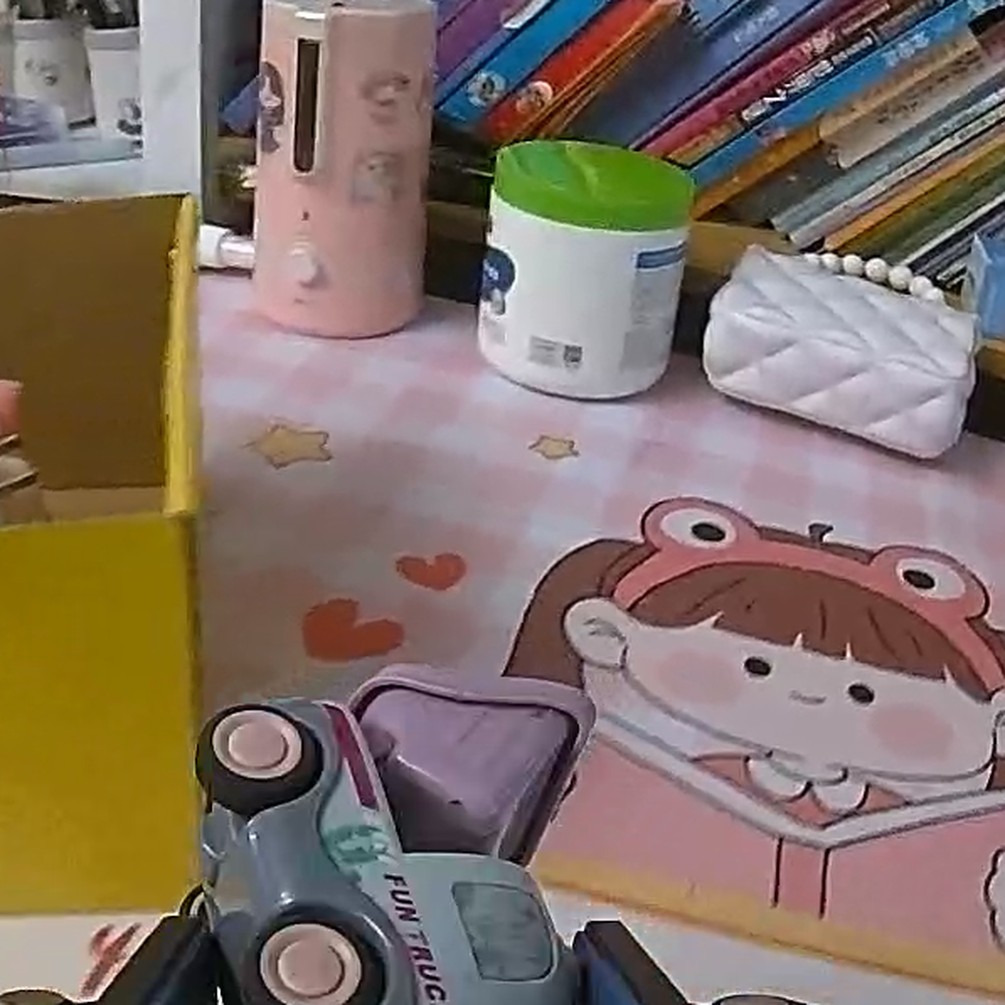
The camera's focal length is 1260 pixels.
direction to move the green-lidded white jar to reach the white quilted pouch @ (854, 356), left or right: right
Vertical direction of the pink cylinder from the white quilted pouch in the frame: up
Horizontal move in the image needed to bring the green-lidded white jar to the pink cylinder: left.
